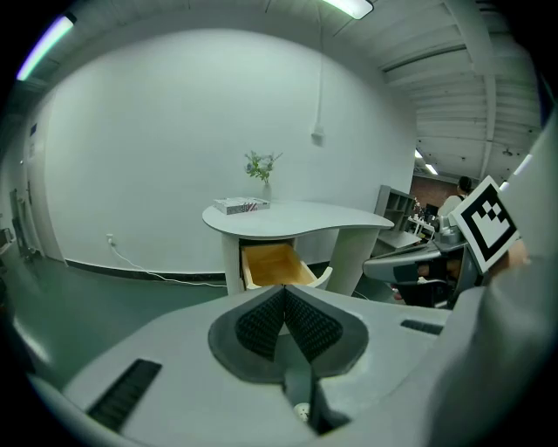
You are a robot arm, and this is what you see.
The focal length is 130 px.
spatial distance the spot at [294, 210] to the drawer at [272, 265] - 32 centimetres
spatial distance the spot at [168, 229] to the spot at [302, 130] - 126 centimetres
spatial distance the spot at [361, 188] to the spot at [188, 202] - 156 centimetres
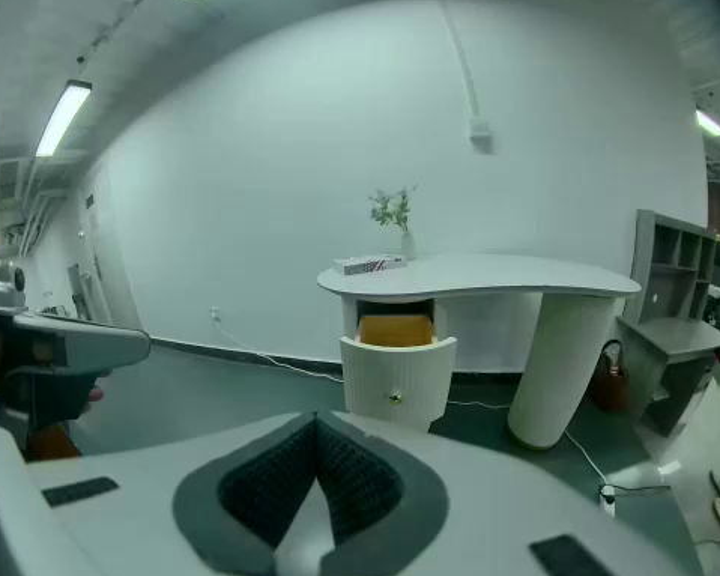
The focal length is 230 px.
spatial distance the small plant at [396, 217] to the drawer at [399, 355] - 69 centimetres
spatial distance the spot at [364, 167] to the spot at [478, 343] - 108 centimetres
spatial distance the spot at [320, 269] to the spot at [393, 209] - 53 centimetres
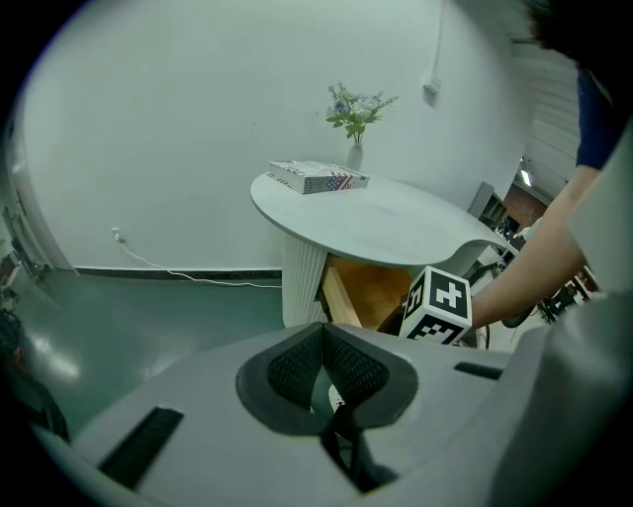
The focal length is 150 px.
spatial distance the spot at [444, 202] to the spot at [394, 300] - 69 centimetres
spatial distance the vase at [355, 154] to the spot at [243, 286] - 98 centimetres
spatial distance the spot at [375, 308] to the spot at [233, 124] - 80 centimetres
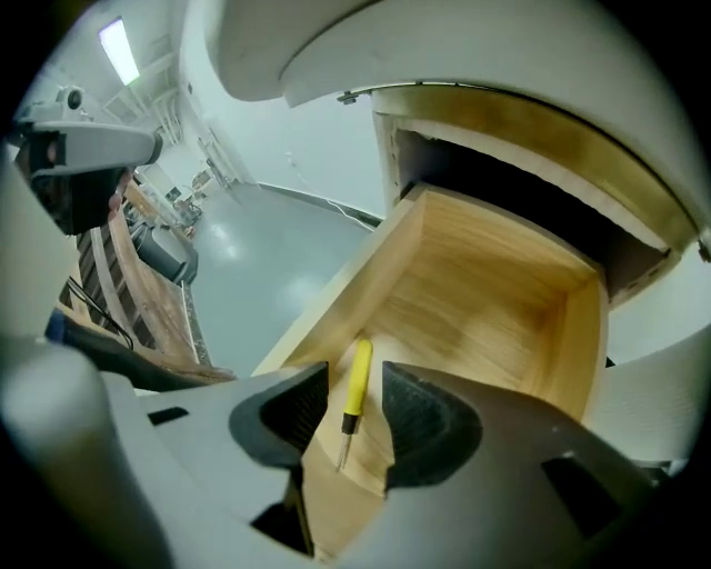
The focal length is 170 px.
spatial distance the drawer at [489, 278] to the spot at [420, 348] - 13 centimetres
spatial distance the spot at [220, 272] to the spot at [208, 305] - 32 centimetres
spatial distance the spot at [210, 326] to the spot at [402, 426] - 146 centimetres
